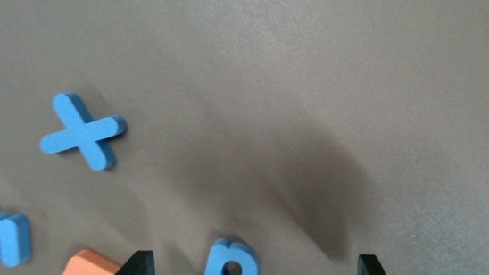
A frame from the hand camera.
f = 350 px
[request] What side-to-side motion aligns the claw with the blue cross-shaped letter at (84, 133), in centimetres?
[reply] Estimate: 7.6 centimetres to the left.
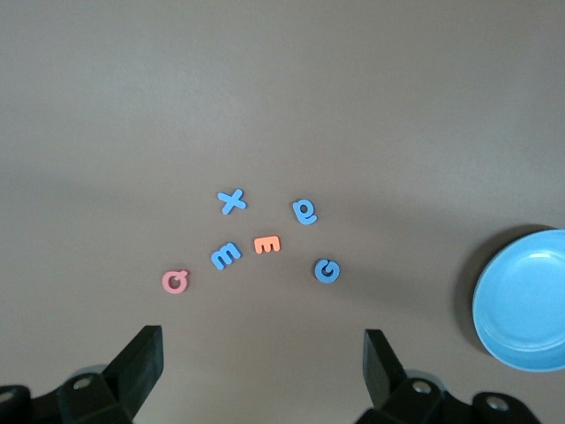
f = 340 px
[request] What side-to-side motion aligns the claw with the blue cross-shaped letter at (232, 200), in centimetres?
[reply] Estimate: 5.8 centimetres to the left.
